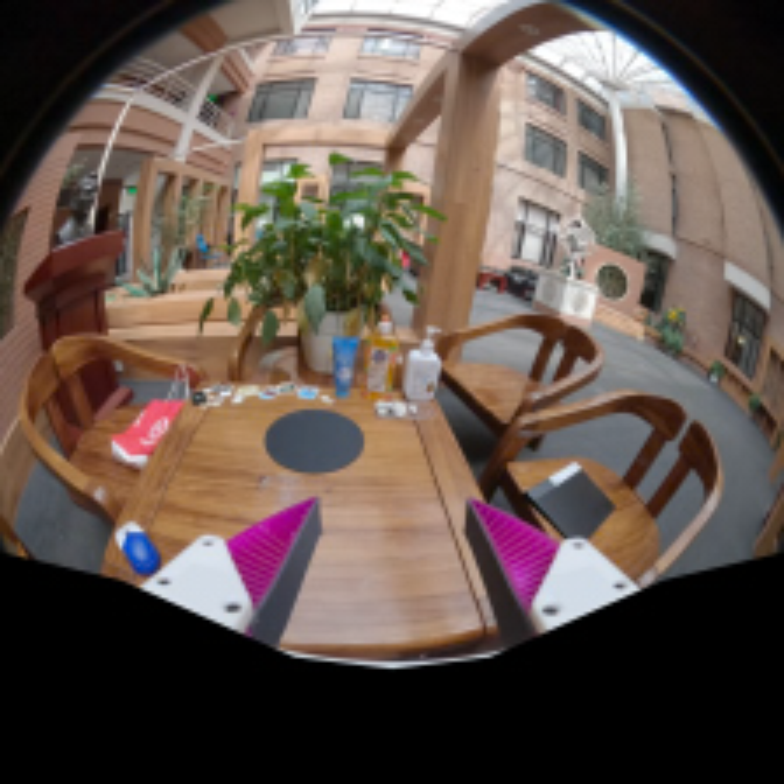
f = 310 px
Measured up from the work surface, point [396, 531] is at 0cm.
